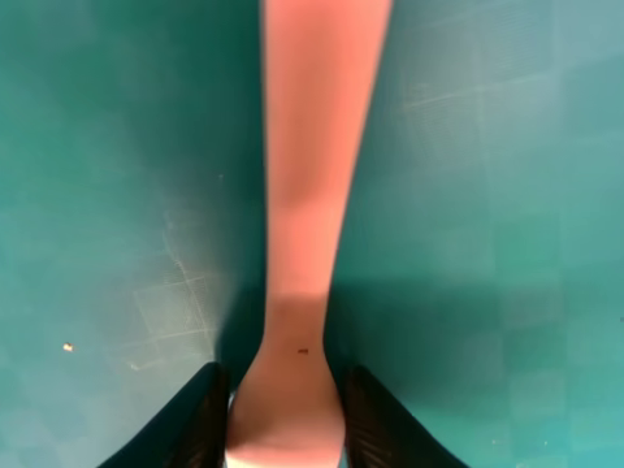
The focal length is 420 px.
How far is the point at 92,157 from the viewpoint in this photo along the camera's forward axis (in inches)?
3.19

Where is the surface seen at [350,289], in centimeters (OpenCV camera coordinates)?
(0.8, 1.2, 9.0)

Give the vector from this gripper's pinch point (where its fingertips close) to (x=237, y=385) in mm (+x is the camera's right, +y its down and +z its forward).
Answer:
(-11, 1, 3)

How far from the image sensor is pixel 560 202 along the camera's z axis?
83 millimetres

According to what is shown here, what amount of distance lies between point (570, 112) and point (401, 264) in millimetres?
41

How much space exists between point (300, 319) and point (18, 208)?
0.064 m

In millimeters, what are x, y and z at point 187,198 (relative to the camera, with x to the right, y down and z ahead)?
(-25, -7, 83)

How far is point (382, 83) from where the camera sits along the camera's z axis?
7.6 cm

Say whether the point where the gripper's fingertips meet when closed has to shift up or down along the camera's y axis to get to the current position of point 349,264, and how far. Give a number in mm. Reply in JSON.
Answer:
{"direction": "up", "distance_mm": 28}

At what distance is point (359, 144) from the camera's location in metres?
0.080

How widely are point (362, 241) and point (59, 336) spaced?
7.3 centimetres

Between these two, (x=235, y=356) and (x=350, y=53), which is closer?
(x=350, y=53)

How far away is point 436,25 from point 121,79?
0.057 metres

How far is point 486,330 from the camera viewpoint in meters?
0.093

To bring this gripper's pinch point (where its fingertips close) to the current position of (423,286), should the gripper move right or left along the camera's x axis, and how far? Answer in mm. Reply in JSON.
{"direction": "right", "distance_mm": 30}

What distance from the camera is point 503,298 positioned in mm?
90

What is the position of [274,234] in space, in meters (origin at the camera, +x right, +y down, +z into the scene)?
(-0.007, 0.000, 0.082)

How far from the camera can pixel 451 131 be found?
0.079m

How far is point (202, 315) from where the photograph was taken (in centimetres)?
9.2

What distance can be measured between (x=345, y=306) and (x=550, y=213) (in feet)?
0.144

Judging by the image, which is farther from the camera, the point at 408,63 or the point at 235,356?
the point at 235,356

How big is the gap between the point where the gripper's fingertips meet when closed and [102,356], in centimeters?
4.3

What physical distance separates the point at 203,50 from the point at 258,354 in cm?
6.1

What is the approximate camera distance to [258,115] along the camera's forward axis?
0.078 m
